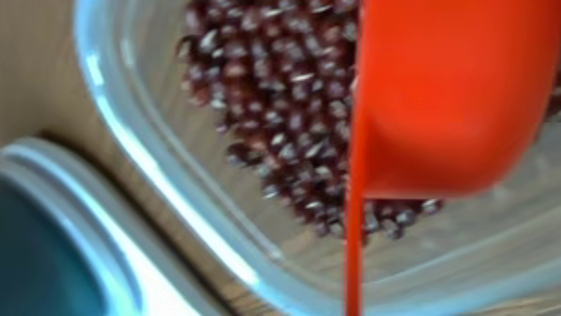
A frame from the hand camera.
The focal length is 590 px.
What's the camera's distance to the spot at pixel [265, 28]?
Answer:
Estimated at 6.4 inches.
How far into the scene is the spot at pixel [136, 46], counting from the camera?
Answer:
Estimated at 6.5 inches.
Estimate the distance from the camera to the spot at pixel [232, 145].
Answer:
Its depth is about 7.1 inches.
